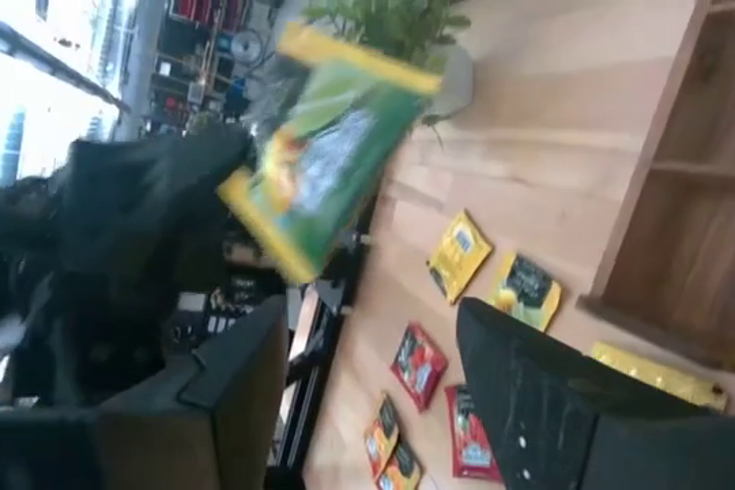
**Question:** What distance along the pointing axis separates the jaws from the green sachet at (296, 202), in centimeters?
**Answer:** Around 3.9 cm.

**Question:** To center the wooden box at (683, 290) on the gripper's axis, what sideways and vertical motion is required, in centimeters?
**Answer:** 17.7 cm right, 5.2 cm down.

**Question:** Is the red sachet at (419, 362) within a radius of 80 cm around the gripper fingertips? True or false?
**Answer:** True.

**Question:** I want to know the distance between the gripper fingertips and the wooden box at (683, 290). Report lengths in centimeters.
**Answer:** Around 21.9 cm.

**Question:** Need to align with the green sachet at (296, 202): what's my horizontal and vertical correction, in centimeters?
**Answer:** 2.4 cm left, 1.9 cm up.

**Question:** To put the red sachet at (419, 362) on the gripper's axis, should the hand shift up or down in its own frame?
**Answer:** Down.

